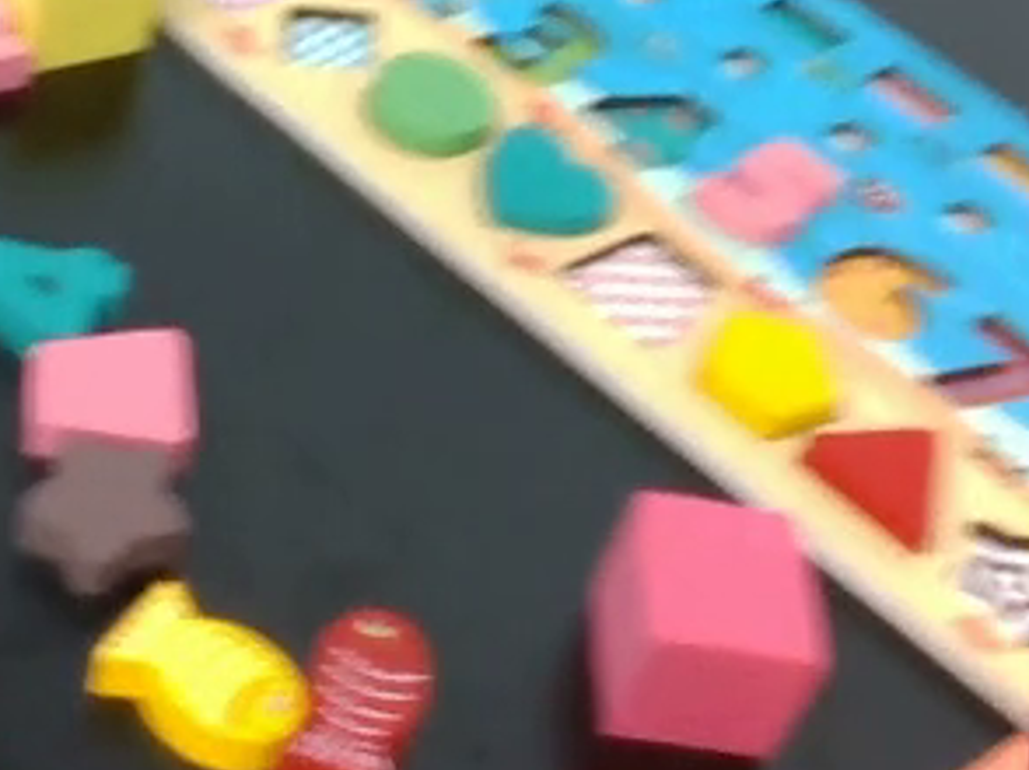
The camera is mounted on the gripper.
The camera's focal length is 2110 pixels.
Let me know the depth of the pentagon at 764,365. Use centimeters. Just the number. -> 49.3
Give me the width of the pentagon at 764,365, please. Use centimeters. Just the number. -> 3.2
